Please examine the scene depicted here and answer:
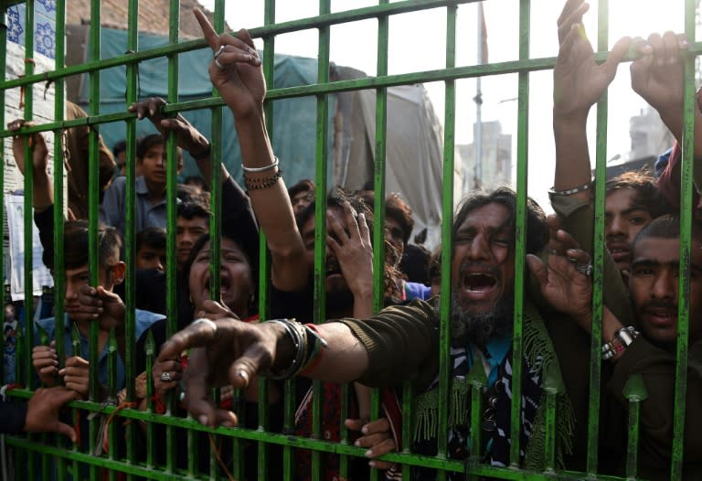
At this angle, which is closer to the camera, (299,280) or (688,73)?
(688,73)

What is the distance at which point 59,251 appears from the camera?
2133 millimetres

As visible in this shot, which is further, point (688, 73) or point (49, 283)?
point (49, 283)

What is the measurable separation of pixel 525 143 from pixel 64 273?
1649mm

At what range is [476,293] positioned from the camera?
1.88m

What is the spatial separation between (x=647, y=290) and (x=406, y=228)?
214 centimetres

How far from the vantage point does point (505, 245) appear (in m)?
1.90

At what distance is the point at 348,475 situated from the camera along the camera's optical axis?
1.66m

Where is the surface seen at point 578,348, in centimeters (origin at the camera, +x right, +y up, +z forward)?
(60, -28, 159)

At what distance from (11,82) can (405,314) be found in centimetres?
177

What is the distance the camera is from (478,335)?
1.74 meters

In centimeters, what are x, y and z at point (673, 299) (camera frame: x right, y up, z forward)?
(85, -16, 160)

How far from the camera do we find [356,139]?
7121 millimetres

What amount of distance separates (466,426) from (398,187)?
258 inches

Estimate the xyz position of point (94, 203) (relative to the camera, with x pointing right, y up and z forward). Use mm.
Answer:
(-878, 127, 2072)

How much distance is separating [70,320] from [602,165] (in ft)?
6.53

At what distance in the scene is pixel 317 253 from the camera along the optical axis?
66.5 inches

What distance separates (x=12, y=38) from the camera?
2463mm

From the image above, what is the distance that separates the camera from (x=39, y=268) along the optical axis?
2484 millimetres

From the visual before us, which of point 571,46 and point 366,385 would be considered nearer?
point 571,46

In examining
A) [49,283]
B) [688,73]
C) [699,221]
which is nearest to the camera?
[688,73]

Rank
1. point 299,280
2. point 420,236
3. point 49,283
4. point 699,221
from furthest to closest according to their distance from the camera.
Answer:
point 420,236 > point 49,283 > point 299,280 > point 699,221

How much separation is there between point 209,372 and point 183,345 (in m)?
0.15
